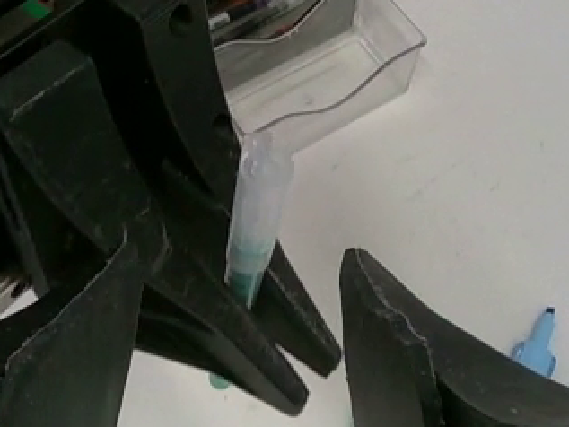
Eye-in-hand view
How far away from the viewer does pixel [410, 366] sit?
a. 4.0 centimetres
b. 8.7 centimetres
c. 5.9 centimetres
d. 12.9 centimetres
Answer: b.
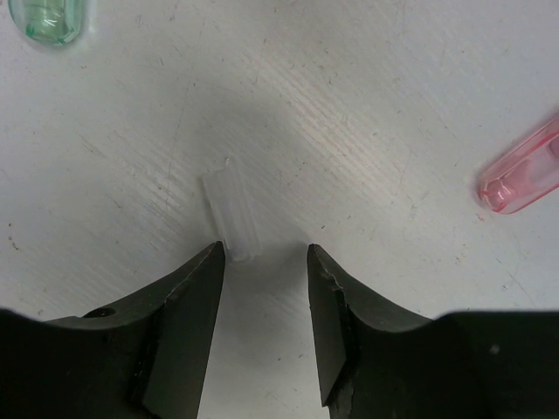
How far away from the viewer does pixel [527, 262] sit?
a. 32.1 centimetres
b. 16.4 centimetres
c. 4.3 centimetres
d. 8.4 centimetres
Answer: b.
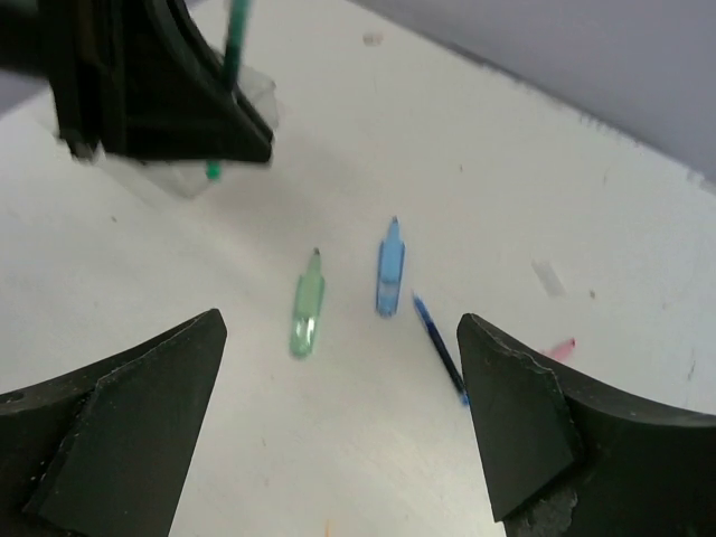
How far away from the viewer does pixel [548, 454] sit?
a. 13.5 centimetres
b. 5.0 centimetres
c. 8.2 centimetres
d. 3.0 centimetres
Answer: c.
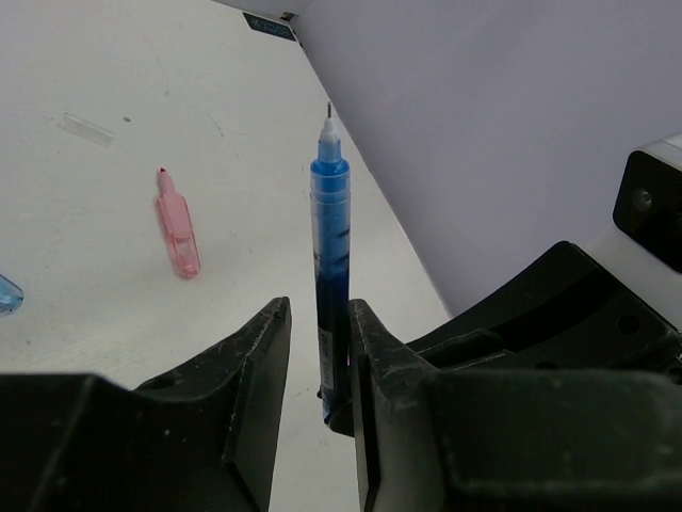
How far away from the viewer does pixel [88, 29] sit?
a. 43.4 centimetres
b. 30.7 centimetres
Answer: a.
